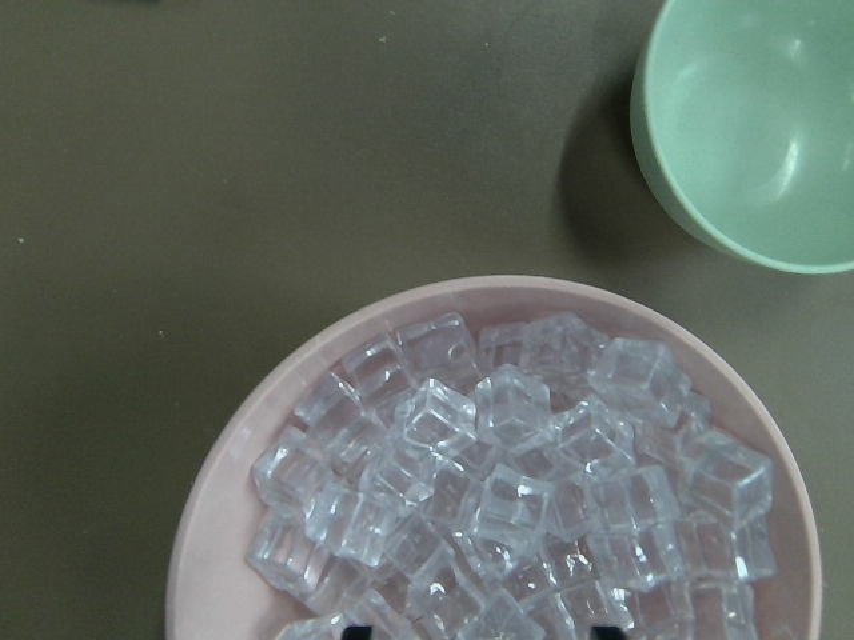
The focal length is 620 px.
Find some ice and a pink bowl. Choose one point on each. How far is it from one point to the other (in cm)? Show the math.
Ice: pixel (638, 379), depth ≈ 20.1 cm
Pink bowl: pixel (218, 600), depth ≈ 21.5 cm
Gap across the image ≈ 16.2 cm
Depth gap = 21.5 − 20.1 = 1.4 cm
Distance = √(gap across the image² + depth gap²) = √(16.2² + 1.4²) = 16.3 cm
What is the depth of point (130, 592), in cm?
27.2
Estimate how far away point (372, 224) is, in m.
0.277
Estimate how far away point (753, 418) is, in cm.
19.4
